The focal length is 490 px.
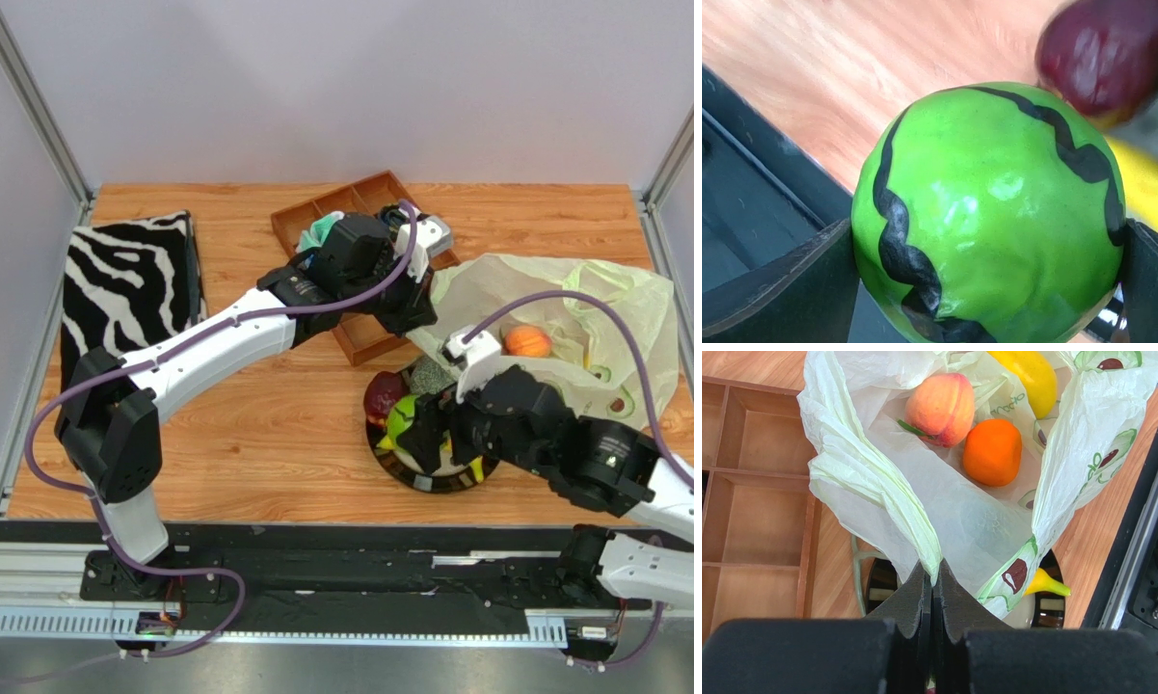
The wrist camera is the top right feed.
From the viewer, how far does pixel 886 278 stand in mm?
124

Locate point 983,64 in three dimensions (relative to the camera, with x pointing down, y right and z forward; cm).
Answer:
(-7.9, 4.0, 36.3)

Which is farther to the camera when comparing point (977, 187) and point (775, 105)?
point (775, 105)

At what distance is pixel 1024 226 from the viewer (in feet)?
0.363

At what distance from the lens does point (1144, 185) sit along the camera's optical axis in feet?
0.866

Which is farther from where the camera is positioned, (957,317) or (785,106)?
(785,106)

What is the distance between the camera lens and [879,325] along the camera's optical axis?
14.41 inches

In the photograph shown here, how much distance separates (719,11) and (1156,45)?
0.386m

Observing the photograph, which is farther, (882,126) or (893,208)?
(882,126)

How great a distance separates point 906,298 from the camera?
12.1 cm

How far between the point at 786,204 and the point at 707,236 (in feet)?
0.250

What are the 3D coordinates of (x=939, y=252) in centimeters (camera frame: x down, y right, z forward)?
(1.8, 0.3, 11.3)

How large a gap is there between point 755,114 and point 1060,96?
289mm

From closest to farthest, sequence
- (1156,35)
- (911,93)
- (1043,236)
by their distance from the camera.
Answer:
(1043,236) → (1156,35) → (911,93)

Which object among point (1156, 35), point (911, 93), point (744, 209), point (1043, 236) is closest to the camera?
point (1043, 236)

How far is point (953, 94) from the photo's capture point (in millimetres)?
130

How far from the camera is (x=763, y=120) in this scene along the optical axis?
1.459 feet

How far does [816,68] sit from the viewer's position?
0.418 metres

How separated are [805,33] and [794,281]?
358mm

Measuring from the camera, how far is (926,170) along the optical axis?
11.7cm

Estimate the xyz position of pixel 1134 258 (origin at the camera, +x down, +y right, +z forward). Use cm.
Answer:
(2.3, 5.3, 12.3)

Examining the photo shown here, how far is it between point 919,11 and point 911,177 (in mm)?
298

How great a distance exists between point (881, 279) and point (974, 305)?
1.04 inches
